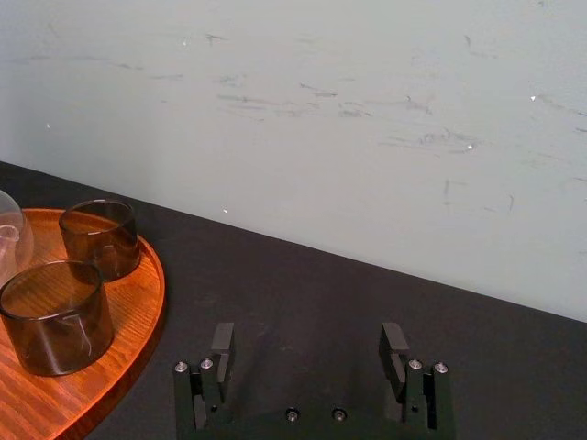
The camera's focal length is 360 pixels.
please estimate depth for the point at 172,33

about 15.9 inches

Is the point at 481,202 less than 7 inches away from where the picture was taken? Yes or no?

no

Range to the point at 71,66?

about 18.5 inches

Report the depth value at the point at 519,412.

about 11.1 inches

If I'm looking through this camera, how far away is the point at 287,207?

about 18.0 inches

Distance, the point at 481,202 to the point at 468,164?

about 1.7 inches

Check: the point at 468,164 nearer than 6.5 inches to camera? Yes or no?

no

